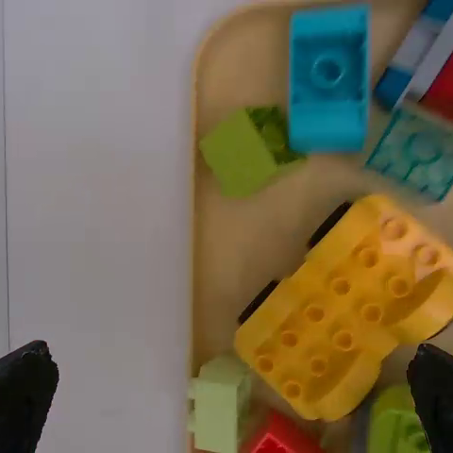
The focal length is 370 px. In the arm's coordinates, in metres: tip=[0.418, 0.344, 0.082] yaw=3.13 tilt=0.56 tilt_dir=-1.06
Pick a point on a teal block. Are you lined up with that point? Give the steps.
Teal block: pixel (419, 150)
Going straight down, the gripper lands at: (277, 311)
Error right in the picture ≈ 0.058 m
Error up in the picture ≈ 0.069 m
Picture right, in the arm's axes = (cos(yaw), sin(yaw)) = (cos(3.13), sin(3.13)) = (-1.000, 0.012)
Picture up, in the arm's axes = (-sin(yaw), cos(yaw)) = (-0.012, -1.000)
Move = error right × picture right + error up × picture up = 0.058 × (-1.000, 0.012) + 0.069 × (-0.012, -1.000) = (-0.059, -0.068) m
New position = tip + move = (0.418, 0.344) + (-0.059, -0.068) = (0.359, 0.276) m
Length of the move = √((-0.059)² + (-0.068)²) = 0.090 m
Lined up (within 0.02 m)? 0.090 ≥ 0.02, so no
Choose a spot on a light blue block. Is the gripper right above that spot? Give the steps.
Light blue block: pixel (328, 80)
Going straight down, the gripper lands at: (277, 311)
Error right in the picture ≈ 0.022 m
Error up in the picture ≈ 0.101 m
Picture right, in the arm's axes = (cos(yaw), sin(yaw)) = (cos(3.13), sin(3.13)) = (-1.000, 0.012)
Picture up, in the arm's axes = (-sin(yaw), cos(yaw)) = (-0.012, -1.000)
Move = error right × picture right + error up × picture up = 0.022 × (-1.000, 0.012) + 0.101 × (-0.012, -1.000) = (-0.023, -0.101) m
New position = tip + move = (0.418, 0.344) + (-0.023, -0.101) = (0.395, 0.243) m
Length of the move = √((-0.023)² + (-0.101)²) = 0.104 m
Lined up (within 0.02 m)? 0.104 ≥ 0.02, so no
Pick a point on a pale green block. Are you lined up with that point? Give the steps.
Pale green block: pixel (218, 406)
Going straight down, the gripper lands at: (277, 311)
Error right in the picture ≈ -0.027 m
Error up in the picture ≈ -0.045 m
Picture right, in the arm's axes = (cos(yaw), sin(yaw)) = (cos(3.13), sin(3.13)) = (-1.000, 0.012)
Picture up, in the arm's axes = (-sin(yaw), cos(yaw)) = (-0.012, -1.000)
Move = error right × picture right + error up × picture up = -0.027 × (-1.000, 0.012) + (-0.045) × (-0.012, -1.000) = (0.028, 0.045) m
New position = tip + move = (0.418, 0.344) + (0.028, 0.045) = (0.446, 0.389) m
Length of the move = √(0.028² + 0.045²) = 0.053 m
Lined up (within 0.02 m)? 0.053 ≥ 0.02, so no
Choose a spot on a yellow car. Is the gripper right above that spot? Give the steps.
Yellow car: pixel (343, 302)
Going straight down, the gripper lands at: (277, 311)
Error right in the picture ≈ 0.028 m
Error up in the picture ≈ 0.004 m
Picture right, in the arm's axes = (cos(yaw), sin(yaw)) = (cos(3.13), sin(3.13)) = (-1.000, 0.012)
Picture up, in the arm's axes = (-sin(yaw), cos(yaw)) = (-0.012, -1.000)
Move = error right × picture right + error up × picture up = 0.028 × (-1.000, 0.012) + 0.004 × (-0.012, -1.000) = (-0.028, -0.004) m
New position = tip + move = (0.418, 0.344) + (-0.028, -0.004) = (0.390, 0.340) m
Length of the move = √((-0.028)² + (-0.004)²) = 0.028 m
Lined up (within 0.02 m)? 0.028 ≥ 0.02, so no
